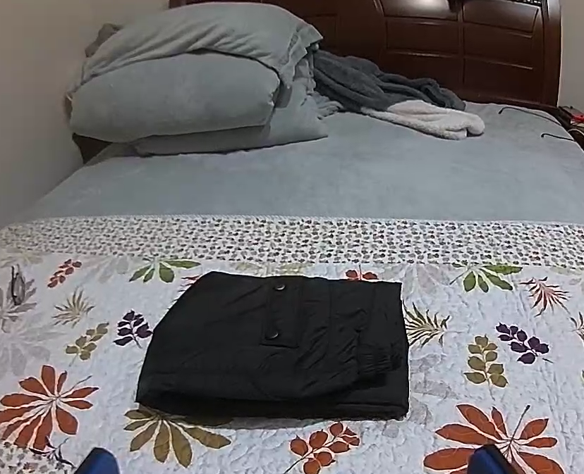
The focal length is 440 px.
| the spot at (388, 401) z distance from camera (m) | 0.468 |
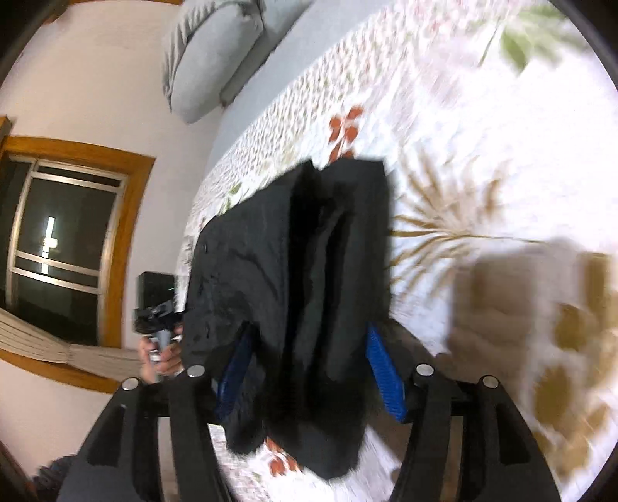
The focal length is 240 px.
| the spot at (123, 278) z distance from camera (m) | 1.206 |
